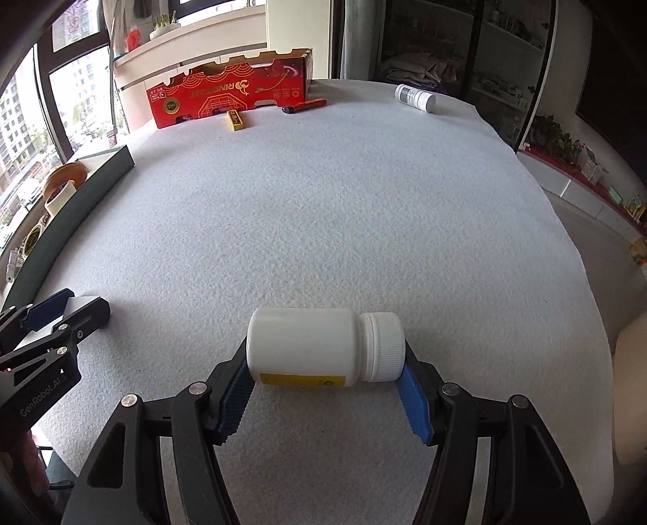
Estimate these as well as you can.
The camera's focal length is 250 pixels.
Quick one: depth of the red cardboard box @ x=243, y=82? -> About 29.1 cm.
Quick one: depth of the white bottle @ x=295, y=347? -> About 9.0 cm.
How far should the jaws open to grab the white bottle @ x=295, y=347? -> About 3.1 cm.
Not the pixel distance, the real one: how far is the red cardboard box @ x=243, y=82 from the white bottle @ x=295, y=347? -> About 40.8 cm.
